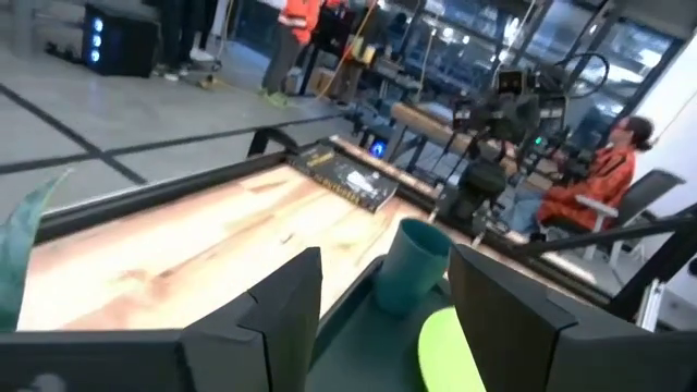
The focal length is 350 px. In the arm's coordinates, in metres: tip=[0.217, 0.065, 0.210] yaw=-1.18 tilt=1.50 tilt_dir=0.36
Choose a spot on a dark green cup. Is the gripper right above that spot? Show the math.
Dark green cup: at (415, 262)
Where the gripper would land: below the image
Offset right in the image: about 0.121 m
Offset up in the image: about 0.241 m
Image right, in the arm's axes = (cos(yaw), sin(yaw)) = (cos(-1.18), sin(-1.18)) = (0.381, -0.925)
Image up, in the arm's axes = (-sin(yaw), cos(yaw)) = (0.925, 0.381)
Move = offset right * image right + offset up * image up = 0.121 * (0.381, -0.925) + 0.241 * (0.925, 0.381) = (0.269, -0.020) m
Goal = tip + move = (0.217, 0.065) + (0.269, -0.020) = (0.486, 0.045) m
Length of the move = sqrt(0.269^2 + (-0.020)^2) = 0.270 m
Lined up (within 0.02 m)? 0.270 >= 0.02, so no
